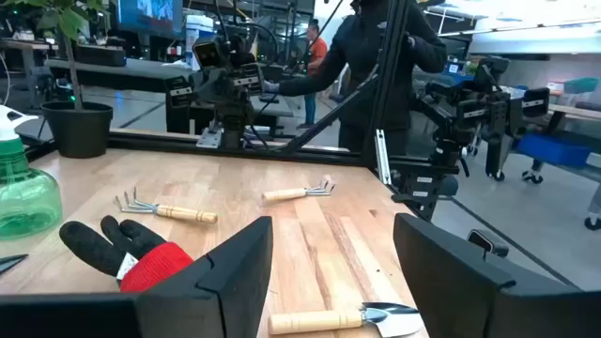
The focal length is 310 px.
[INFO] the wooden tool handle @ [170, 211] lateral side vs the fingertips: Left
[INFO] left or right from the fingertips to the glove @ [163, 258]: Left
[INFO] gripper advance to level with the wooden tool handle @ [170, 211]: 308 mm
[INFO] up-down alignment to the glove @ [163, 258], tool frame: 106 mm down
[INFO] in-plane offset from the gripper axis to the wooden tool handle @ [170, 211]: 209 mm left / 154 mm down
